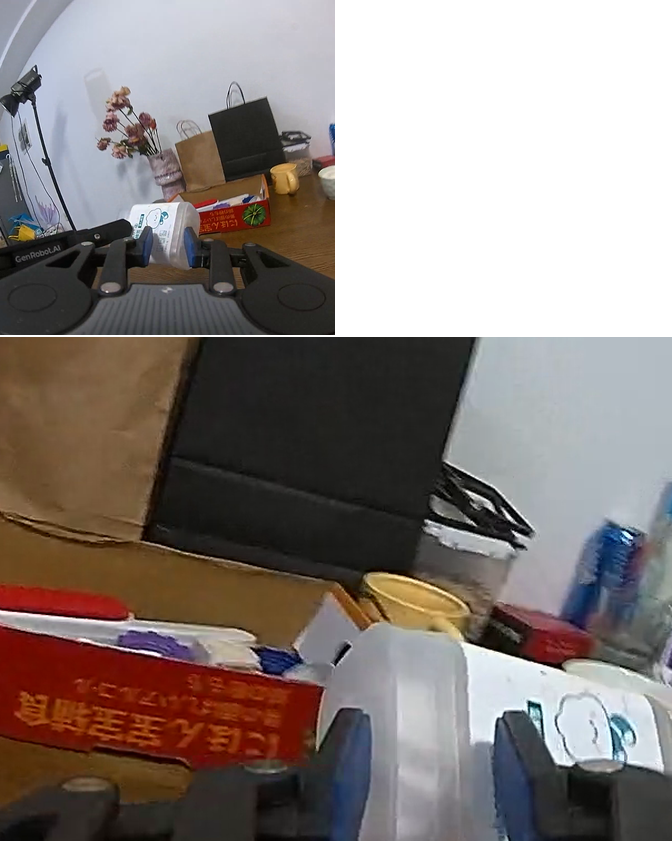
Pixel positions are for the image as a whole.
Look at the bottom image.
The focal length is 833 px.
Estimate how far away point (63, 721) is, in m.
0.42
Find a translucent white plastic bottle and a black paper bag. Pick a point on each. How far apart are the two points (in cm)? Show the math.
Translucent white plastic bottle: at (442, 766), depth ≈ 14.7 cm
Black paper bag: at (321, 431), depth ≈ 76.7 cm
Offset across the image ≈ 17.3 cm
Depth offset = 76.7 - 14.7 = 62.0 cm
Straight-line distance = √(offset across the image² + depth offset²) = √(17.3² + 62.0²) = 64.4 cm
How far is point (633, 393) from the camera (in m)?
0.96
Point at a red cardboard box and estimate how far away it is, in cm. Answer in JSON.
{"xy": [86, 696], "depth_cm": 42.2}
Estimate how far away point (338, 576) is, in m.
0.80
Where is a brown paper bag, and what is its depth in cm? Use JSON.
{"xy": [64, 419], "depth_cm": 73.2}
